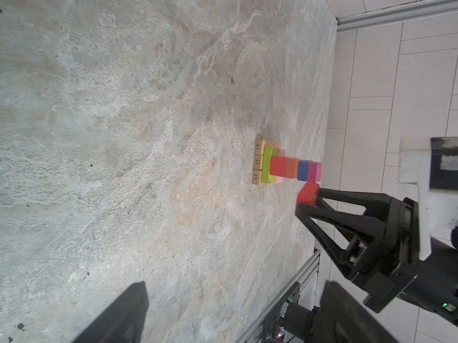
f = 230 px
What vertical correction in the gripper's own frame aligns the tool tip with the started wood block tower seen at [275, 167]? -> Down 103 mm.
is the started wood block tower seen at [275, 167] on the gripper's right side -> Yes.
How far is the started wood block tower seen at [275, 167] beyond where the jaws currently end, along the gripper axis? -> 291 mm.
